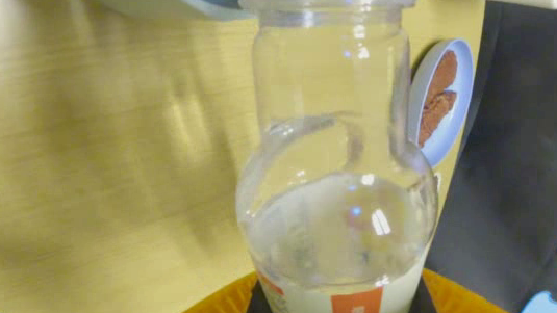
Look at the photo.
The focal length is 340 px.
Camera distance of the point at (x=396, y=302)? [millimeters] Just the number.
100
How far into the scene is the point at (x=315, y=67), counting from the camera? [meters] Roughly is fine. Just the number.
0.07
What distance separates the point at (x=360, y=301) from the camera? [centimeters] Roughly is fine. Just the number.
9
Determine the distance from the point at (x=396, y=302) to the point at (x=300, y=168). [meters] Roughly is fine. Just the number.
0.06
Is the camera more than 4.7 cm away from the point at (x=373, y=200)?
Yes
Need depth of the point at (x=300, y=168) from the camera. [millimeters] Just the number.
86
